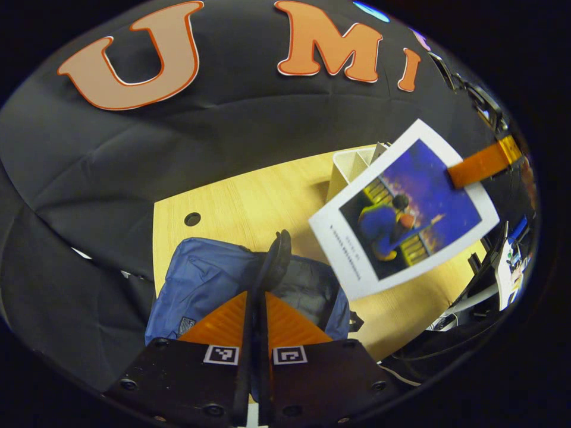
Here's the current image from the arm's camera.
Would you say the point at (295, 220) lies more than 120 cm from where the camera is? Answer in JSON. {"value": false}
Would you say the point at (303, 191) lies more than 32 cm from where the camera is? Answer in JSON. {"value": true}
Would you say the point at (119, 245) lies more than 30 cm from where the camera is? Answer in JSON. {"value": true}
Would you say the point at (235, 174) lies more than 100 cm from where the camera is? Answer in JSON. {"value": false}
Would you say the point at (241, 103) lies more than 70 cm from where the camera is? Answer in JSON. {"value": false}
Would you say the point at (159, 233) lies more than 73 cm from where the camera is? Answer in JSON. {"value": false}
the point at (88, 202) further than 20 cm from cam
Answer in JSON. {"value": true}
